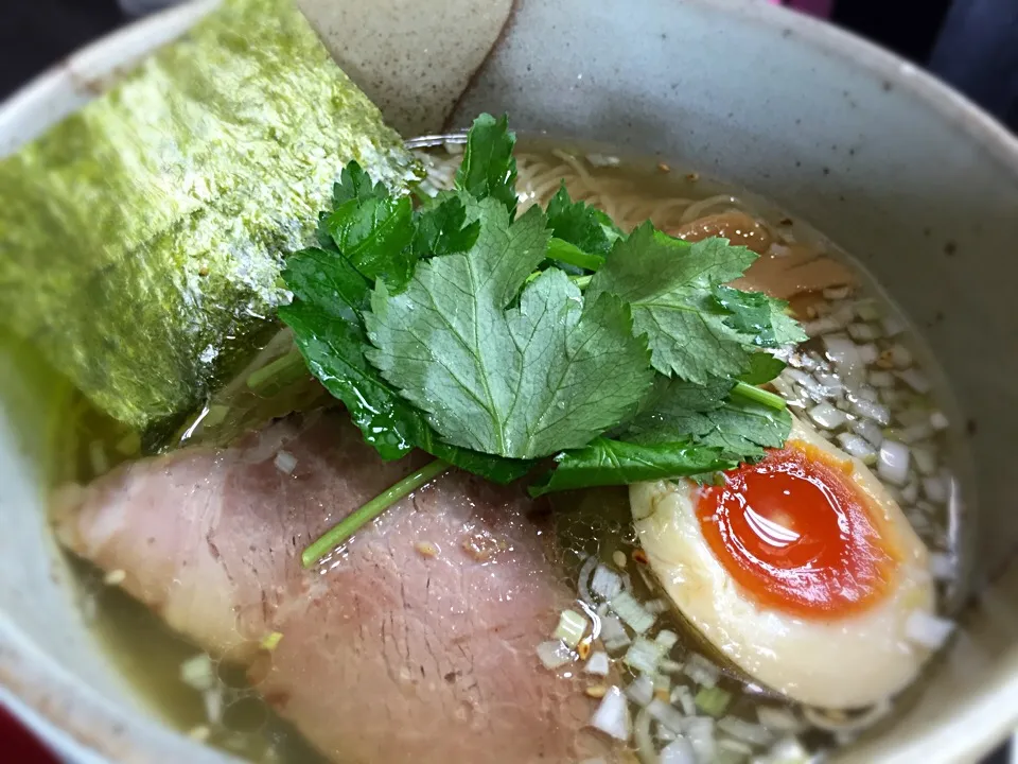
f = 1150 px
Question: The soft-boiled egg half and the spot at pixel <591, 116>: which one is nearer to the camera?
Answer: soft-boiled egg half

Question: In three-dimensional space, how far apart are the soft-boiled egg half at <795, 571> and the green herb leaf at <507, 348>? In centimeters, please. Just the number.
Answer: 5.8

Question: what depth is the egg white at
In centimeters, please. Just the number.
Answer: 17.6

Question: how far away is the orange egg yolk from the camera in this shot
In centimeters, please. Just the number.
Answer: 18.5

